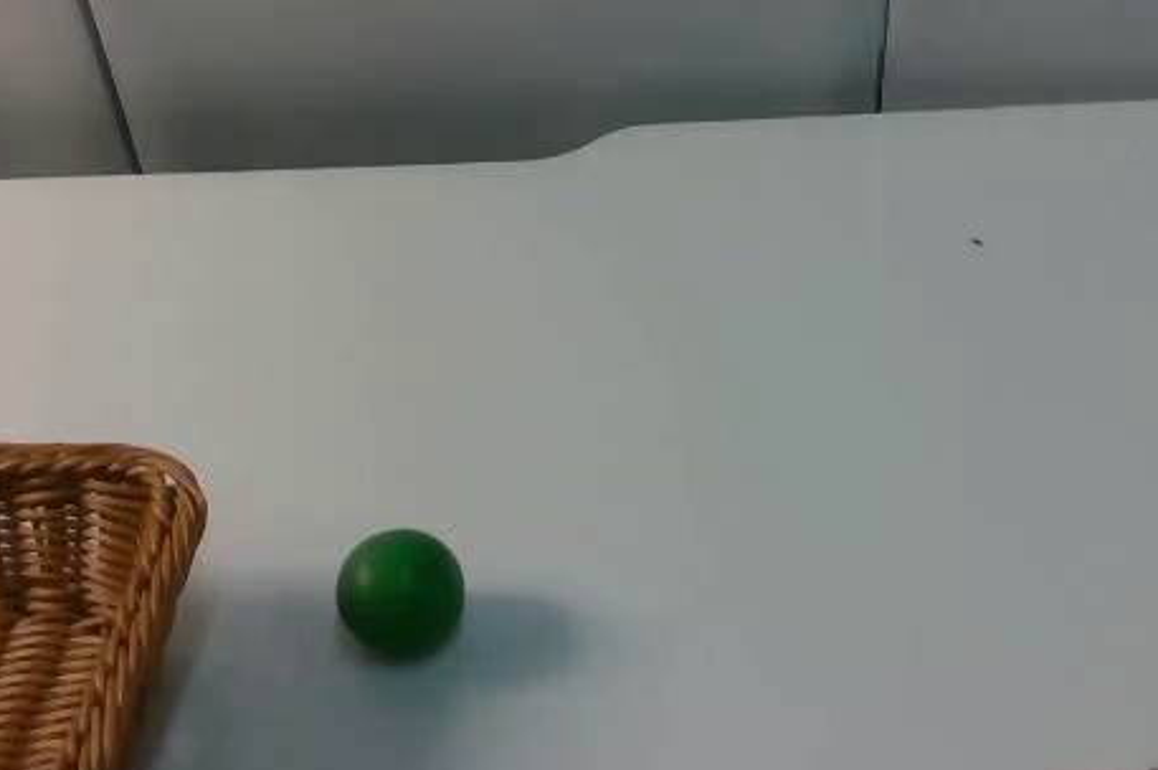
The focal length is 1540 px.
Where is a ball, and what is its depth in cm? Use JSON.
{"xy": [401, 591], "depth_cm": 52.0}
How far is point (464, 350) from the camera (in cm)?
67.0
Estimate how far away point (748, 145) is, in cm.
77.6
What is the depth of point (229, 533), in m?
0.597
